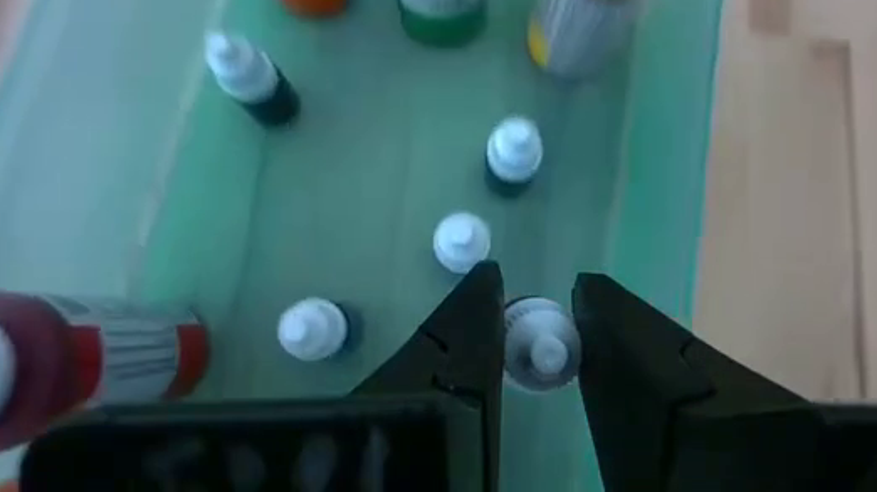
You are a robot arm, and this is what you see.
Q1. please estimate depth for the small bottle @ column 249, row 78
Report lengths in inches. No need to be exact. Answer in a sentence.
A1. Relative to the camera, the small bottle @ column 249, row 78 sits at a depth of 7in.

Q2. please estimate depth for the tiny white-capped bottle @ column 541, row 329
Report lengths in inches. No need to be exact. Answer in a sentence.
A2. Relative to the camera, the tiny white-capped bottle @ column 541, row 329 sits at a depth of 4in.

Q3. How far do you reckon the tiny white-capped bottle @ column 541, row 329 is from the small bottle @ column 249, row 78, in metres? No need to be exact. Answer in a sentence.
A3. distance from the tiny white-capped bottle @ column 541, row 329 to the small bottle @ column 249, row 78 is roughly 0.13m

